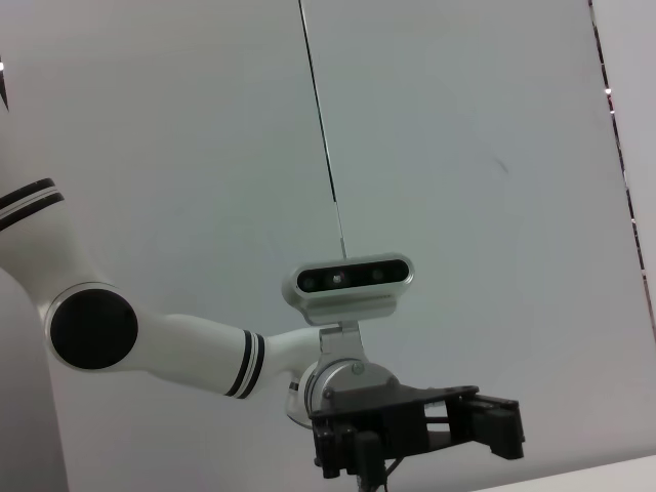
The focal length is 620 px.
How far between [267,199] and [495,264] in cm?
31.3

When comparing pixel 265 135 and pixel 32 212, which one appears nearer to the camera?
pixel 32 212

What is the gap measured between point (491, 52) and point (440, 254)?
282mm

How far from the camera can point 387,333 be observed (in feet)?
2.64

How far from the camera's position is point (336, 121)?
82.1 cm

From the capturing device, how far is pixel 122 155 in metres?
0.80

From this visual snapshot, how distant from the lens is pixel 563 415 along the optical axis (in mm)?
808

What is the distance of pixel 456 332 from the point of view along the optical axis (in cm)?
81.0

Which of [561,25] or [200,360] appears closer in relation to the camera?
[200,360]

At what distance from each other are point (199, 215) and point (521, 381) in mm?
468

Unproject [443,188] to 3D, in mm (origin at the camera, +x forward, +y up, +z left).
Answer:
(825, 79, -144)

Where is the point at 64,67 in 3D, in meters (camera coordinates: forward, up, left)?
(0.798, 0.230, 0.345)

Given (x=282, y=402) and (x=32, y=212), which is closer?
(x=32, y=212)

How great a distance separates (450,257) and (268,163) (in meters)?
0.27

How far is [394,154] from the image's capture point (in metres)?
0.82

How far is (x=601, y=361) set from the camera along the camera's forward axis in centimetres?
81.8

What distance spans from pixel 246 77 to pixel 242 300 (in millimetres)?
292

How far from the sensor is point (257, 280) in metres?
0.80

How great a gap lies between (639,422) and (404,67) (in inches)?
21.96

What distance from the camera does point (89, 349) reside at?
43.4 centimetres

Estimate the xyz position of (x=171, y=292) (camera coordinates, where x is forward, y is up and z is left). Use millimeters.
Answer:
(786, -57, 206)
